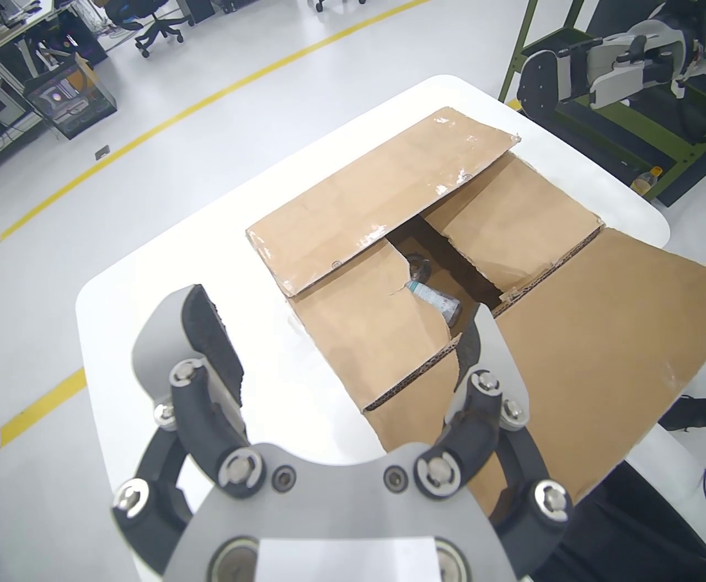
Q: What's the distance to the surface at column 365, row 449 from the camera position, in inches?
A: 13.6
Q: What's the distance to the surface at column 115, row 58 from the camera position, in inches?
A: 96.7
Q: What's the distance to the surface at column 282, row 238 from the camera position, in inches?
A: 11.4
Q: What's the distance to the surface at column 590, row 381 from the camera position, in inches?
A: 7.9
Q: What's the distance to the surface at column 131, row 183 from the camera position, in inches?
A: 62.1
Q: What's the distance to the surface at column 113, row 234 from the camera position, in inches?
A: 56.0
